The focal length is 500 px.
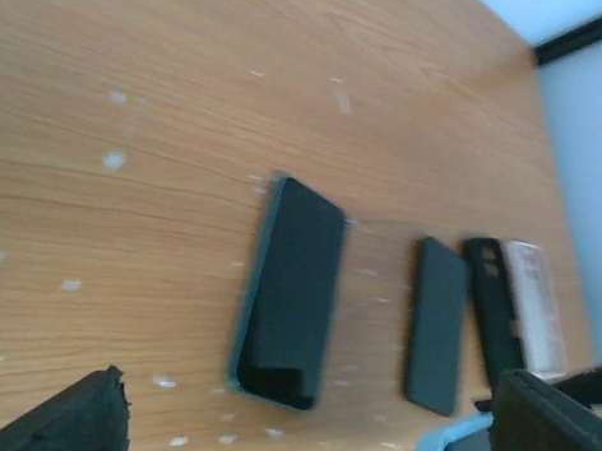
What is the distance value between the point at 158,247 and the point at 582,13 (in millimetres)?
787

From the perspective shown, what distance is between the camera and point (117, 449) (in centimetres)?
9.1

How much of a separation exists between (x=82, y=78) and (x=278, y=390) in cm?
21.0

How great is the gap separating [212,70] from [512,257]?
407mm

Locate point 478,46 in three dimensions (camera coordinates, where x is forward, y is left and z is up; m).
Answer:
(0.661, -0.238, 0.240)

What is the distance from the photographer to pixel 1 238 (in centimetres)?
22.3

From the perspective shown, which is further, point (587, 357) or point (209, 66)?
point (587, 357)

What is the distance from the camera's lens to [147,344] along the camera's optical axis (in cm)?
25.9

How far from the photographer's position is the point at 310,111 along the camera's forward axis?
1.281ft

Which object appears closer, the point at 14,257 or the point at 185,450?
the point at 14,257

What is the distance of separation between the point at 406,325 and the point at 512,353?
6.82 inches

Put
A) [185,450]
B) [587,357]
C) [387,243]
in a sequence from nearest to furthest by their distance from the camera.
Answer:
1. [185,450]
2. [387,243]
3. [587,357]

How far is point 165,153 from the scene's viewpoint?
11.47 inches

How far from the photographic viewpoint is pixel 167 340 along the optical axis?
0.876 feet

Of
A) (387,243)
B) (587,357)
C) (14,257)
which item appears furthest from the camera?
(587,357)

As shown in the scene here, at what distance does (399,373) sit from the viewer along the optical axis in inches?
15.43

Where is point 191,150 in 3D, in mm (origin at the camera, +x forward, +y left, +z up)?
(305, 67, 46)

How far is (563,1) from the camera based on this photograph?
2.415 ft

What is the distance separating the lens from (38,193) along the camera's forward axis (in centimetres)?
23.8

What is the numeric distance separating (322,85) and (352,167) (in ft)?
0.234

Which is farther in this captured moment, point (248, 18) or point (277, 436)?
point (248, 18)

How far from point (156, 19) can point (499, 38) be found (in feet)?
1.912

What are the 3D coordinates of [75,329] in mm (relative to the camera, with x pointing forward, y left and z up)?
(236, 107, -49)
